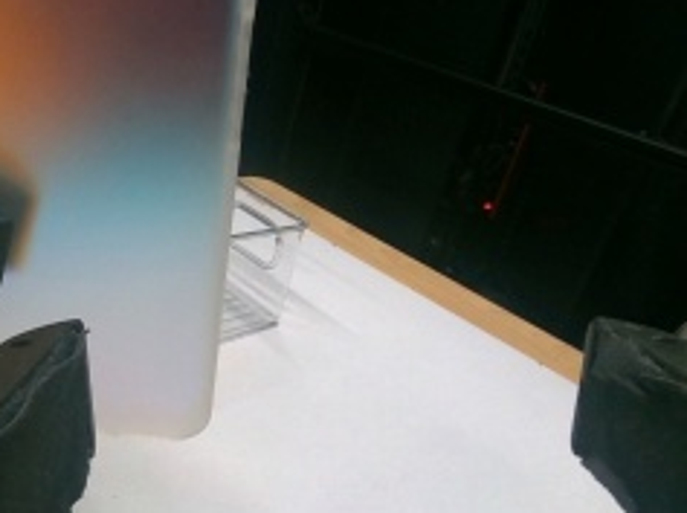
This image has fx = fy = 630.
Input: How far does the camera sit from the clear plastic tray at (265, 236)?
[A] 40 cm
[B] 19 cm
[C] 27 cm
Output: A
